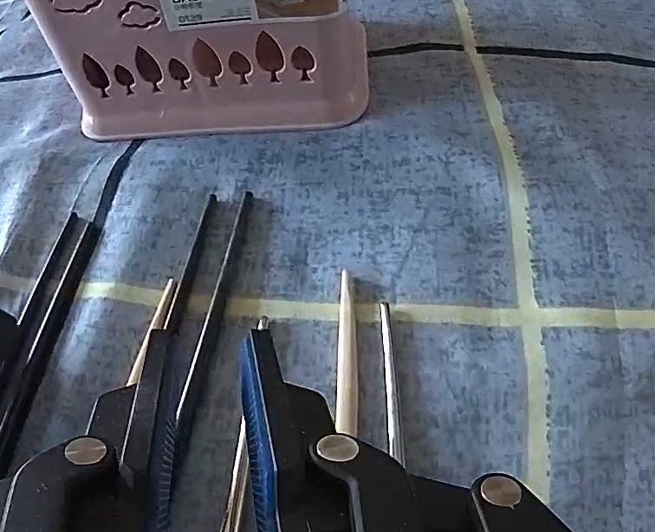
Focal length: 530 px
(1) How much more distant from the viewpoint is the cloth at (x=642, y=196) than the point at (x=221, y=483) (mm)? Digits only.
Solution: 43
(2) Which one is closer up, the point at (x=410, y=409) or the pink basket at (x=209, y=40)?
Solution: point at (x=410, y=409)
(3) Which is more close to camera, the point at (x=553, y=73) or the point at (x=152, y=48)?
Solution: point at (x=152, y=48)
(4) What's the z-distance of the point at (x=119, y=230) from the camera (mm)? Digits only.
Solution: 205
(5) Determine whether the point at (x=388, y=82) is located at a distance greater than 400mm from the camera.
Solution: No.
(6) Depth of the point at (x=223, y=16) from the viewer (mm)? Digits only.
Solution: 194
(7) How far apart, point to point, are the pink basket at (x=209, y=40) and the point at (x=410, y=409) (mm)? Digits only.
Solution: 161
